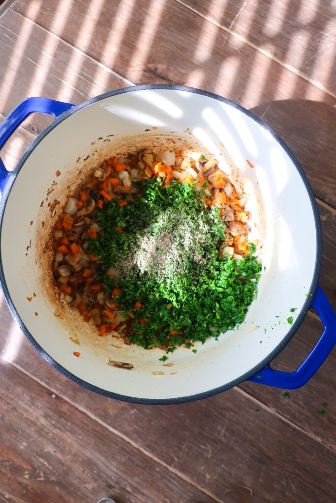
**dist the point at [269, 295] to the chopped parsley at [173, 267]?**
around 3.2 inches

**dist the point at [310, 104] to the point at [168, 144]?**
around 5.1 inches

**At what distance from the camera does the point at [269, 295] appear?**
around 14.5 inches

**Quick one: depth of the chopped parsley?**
around 14.6 inches

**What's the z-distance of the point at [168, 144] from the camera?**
around 15.3 inches

